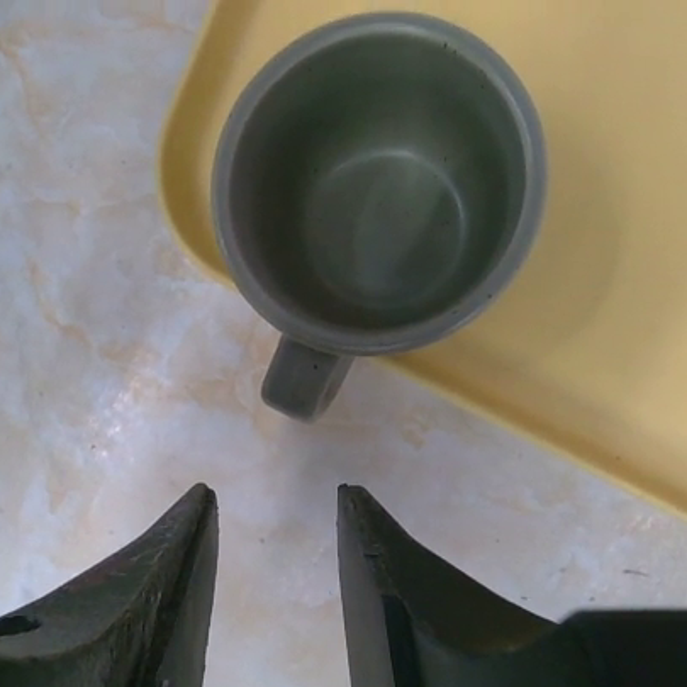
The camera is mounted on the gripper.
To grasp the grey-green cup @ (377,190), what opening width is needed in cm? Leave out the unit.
6.6
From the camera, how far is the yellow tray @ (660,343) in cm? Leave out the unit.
17.2
